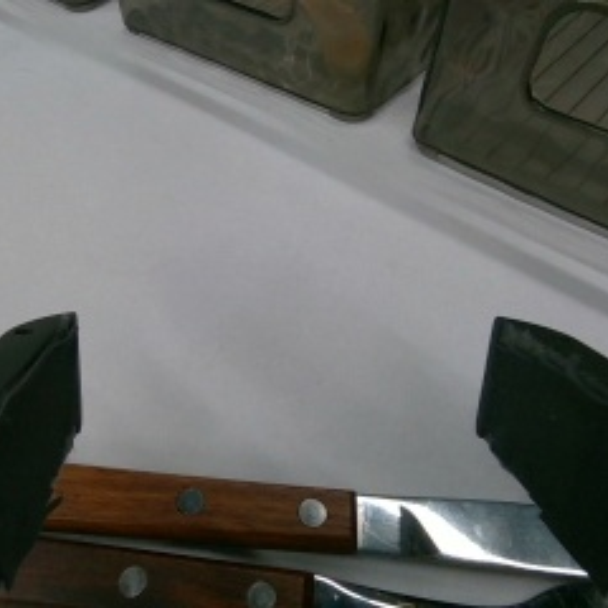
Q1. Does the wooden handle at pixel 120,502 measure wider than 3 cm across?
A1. No.

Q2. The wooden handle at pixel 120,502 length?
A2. Roughly 6.5 cm.

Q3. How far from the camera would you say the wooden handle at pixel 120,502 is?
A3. Roughly 12.2 cm.

